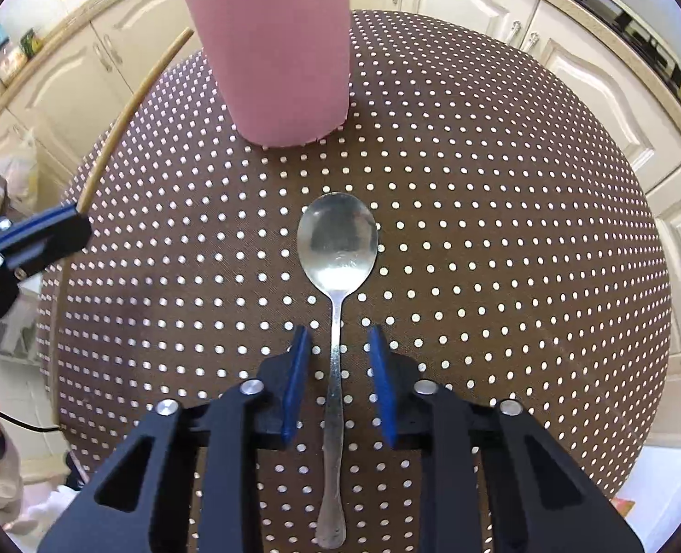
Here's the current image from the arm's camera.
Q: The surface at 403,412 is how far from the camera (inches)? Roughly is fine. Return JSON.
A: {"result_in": 3}
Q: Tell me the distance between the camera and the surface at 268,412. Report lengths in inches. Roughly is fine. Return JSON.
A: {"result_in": 3}
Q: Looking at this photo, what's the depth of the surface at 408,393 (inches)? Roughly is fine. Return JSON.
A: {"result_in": 3}
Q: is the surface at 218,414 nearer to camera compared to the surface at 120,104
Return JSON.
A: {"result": true}
